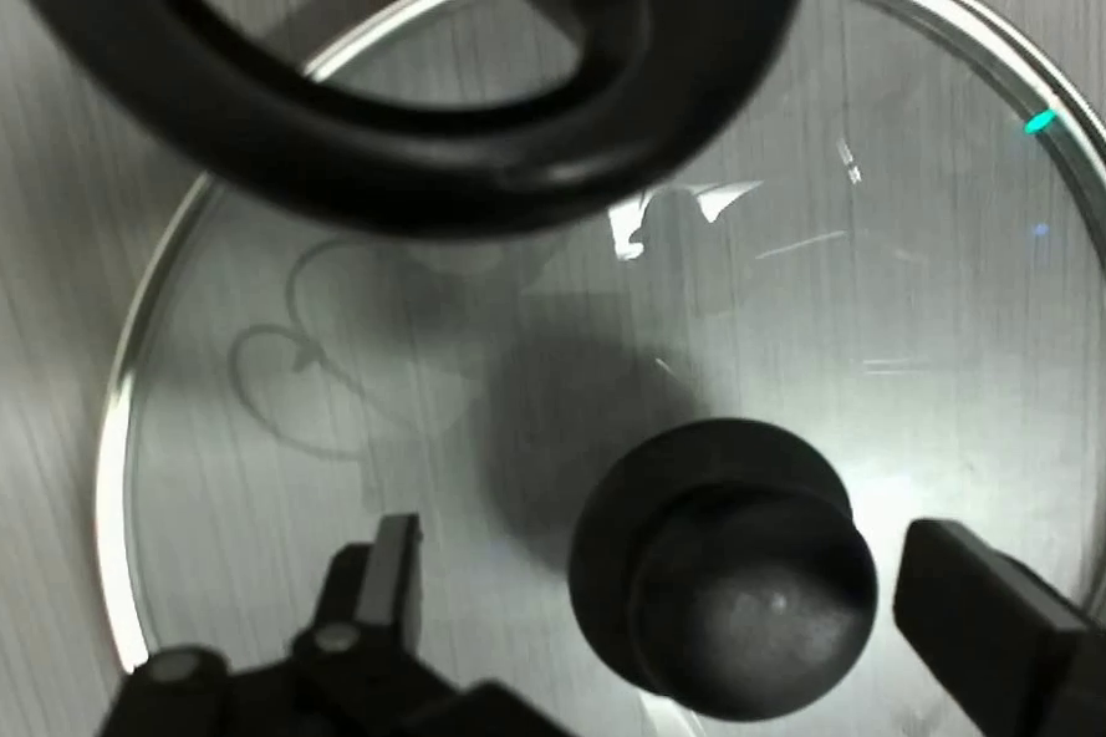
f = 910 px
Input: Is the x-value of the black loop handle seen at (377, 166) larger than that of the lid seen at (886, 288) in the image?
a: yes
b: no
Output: b
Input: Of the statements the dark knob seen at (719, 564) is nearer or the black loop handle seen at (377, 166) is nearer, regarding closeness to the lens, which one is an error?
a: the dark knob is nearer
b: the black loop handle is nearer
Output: a
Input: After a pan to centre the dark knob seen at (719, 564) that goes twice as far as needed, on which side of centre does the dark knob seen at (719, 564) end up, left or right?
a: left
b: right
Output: a
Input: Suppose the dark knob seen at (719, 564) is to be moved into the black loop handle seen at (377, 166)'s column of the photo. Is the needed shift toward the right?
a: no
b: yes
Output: a
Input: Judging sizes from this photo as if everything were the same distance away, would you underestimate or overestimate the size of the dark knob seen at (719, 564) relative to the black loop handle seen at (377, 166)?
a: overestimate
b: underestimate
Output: b
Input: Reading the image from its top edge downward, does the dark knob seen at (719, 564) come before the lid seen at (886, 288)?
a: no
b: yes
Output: a
